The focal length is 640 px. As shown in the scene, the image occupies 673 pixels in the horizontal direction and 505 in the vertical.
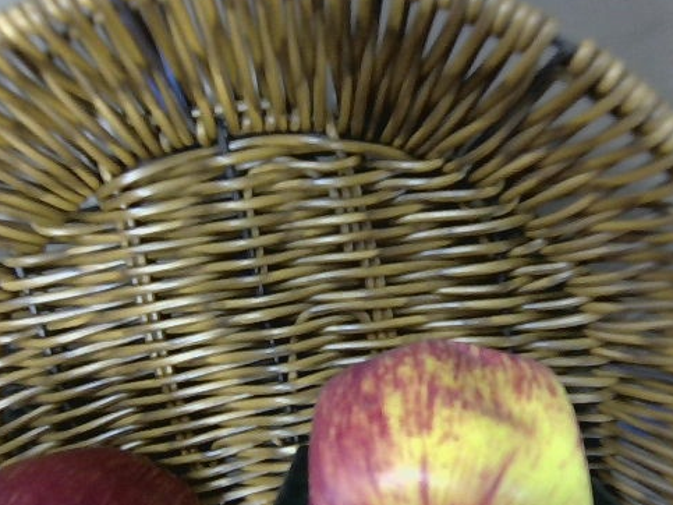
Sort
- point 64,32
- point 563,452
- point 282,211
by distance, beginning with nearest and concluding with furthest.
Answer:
point 563,452 < point 64,32 < point 282,211

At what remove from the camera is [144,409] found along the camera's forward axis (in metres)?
0.20

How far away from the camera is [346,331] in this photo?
186mm

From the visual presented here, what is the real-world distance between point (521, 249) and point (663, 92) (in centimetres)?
6.1

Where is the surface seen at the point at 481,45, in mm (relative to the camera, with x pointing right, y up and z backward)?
(34, 48, -150)

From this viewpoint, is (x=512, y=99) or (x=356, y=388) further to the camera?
(x=512, y=99)

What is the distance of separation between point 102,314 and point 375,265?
0.261ft

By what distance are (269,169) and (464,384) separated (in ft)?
0.27

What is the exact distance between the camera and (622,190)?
6.42 inches

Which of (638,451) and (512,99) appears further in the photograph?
(638,451)

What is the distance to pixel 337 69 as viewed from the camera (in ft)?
0.54

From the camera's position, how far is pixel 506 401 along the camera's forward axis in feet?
0.41

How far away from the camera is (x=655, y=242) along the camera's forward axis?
163 mm

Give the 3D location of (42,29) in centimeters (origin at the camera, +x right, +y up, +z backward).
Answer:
(-6.5, 4.9, -14.6)

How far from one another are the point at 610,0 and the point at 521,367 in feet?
0.36

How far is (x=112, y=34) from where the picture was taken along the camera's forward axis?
0.499 feet

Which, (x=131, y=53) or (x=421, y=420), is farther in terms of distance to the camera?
(x=131, y=53)

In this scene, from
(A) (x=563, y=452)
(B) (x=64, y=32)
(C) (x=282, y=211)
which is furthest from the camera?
(C) (x=282, y=211)

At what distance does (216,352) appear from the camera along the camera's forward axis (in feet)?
0.63

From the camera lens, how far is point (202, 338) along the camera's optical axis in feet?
0.62

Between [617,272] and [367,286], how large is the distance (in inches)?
2.73

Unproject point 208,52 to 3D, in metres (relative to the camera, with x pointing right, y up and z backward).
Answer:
(-0.031, 0.048, -0.158)

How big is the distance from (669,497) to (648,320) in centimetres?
5.4
